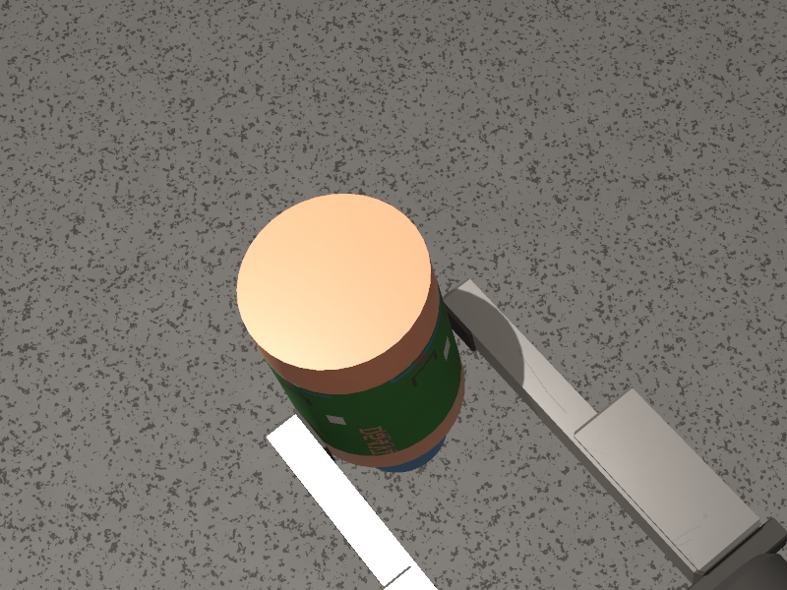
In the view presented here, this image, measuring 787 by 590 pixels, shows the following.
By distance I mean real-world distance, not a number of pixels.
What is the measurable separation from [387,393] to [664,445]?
0.071m

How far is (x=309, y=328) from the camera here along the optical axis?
0.325 meters

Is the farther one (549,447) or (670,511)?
(549,447)

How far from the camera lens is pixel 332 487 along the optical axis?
35.3cm

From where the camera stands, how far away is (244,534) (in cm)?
134.4

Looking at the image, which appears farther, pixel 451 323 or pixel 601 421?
pixel 451 323

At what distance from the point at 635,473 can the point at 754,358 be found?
3.734ft

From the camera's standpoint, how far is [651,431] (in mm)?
344

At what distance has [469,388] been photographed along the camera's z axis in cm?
141.4

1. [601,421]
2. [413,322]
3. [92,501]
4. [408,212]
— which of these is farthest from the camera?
[408,212]

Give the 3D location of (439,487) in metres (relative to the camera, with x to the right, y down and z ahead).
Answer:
(0.046, 0.193, 1.368)

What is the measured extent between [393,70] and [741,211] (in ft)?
1.398

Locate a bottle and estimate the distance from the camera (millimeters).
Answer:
[355,328], 323 millimeters

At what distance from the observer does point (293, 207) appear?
0.341 meters

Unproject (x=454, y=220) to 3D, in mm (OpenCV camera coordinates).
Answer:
(68, -82, 1499)

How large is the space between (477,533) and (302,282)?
1.050 metres

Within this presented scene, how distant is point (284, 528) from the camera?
1.347 m

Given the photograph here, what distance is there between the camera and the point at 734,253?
148.6 centimetres
